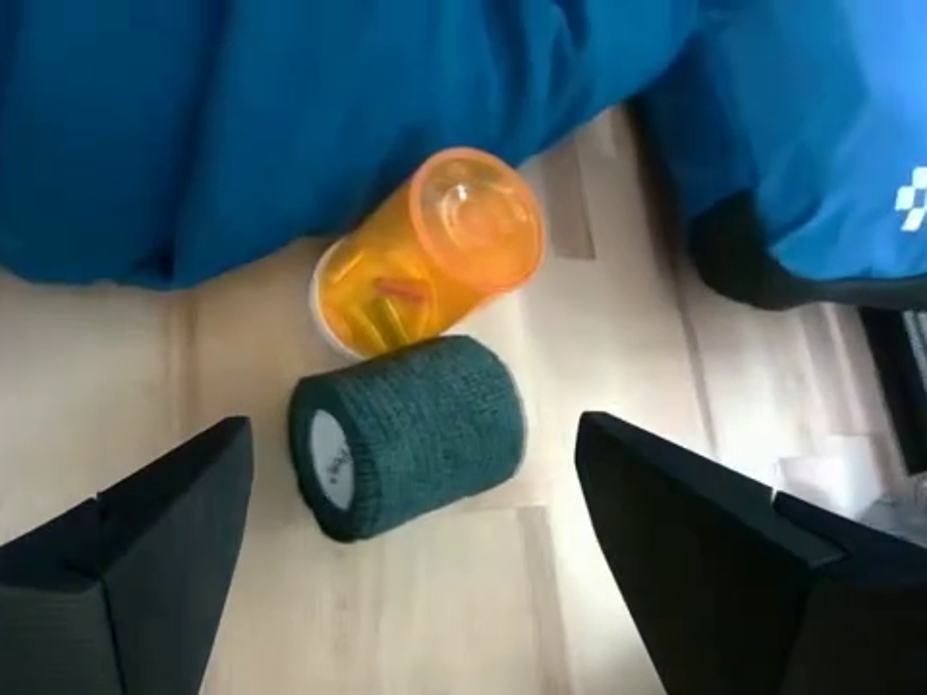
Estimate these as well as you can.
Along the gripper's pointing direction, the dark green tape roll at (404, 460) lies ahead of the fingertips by 3.4 cm.
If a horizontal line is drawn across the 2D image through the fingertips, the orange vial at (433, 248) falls above it.
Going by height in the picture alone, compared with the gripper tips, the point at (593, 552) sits lower.
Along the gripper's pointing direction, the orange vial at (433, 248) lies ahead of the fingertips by 5.0 cm.
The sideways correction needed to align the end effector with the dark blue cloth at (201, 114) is 4.5 cm to the left.
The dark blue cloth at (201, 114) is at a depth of 12.7 cm.
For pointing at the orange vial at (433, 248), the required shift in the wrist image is up.
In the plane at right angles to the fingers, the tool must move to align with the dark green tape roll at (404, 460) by 0.3 cm to the left and 2.2 cm down.
